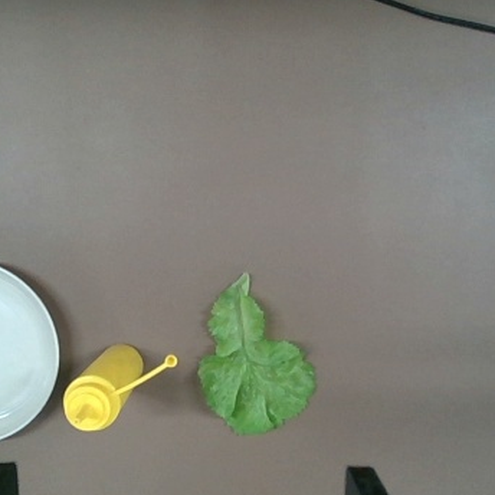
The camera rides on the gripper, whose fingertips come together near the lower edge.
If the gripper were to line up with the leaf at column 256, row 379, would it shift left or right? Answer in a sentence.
Compared with the jaws, the leaf at column 256, row 379 is off to the right.
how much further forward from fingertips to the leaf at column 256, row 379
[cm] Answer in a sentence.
In the gripper's forward direction, the gap from the tips to the leaf at column 256, row 379 measures 42.0 cm.
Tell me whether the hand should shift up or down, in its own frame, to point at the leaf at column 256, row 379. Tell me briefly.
The gripper should go down.
